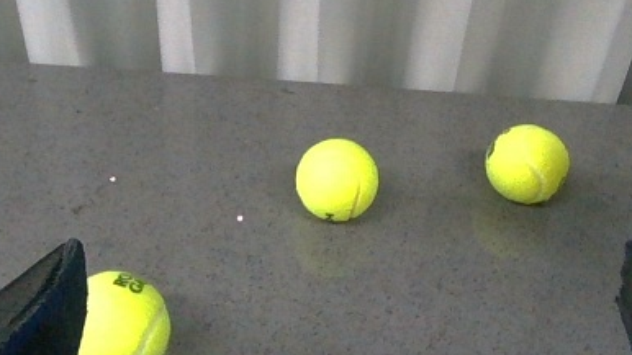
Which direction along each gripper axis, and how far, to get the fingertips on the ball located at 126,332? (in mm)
left by 99 mm, down by 212 mm, forward by 183 mm

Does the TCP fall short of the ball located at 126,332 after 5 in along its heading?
yes

